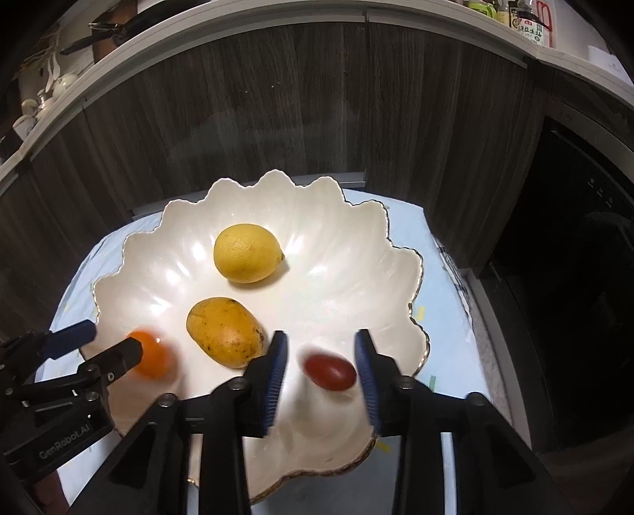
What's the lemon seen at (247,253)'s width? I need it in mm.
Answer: 60 mm wide.
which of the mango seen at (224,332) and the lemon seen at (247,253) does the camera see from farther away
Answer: The lemon is the farther one.
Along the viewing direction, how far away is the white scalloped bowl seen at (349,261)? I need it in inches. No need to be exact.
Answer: That's 8 in.
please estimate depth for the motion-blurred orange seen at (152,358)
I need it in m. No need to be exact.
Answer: About 0.15 m from the camera.
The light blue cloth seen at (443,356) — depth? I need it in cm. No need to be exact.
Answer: 17 cm, roughly.
